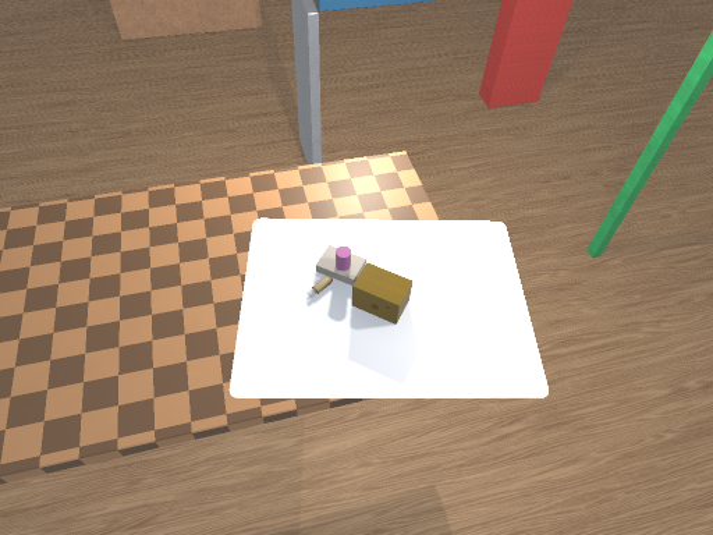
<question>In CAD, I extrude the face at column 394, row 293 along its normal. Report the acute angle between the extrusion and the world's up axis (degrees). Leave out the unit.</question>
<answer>1</answer>
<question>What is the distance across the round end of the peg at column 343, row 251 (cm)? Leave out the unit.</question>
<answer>2.9</answer>
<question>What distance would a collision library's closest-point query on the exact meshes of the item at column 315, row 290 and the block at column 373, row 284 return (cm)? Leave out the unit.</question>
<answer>5.5</answer>
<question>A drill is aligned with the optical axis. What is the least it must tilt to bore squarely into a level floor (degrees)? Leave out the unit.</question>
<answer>39</answer>
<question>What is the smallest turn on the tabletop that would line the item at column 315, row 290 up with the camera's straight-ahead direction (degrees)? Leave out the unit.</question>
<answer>40</answer>
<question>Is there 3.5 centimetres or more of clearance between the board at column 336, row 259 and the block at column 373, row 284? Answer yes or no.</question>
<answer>no</answer>
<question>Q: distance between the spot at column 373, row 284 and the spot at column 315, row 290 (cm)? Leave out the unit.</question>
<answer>11.9</answer>
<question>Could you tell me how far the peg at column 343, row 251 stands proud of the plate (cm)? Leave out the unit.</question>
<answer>4.0</answer>
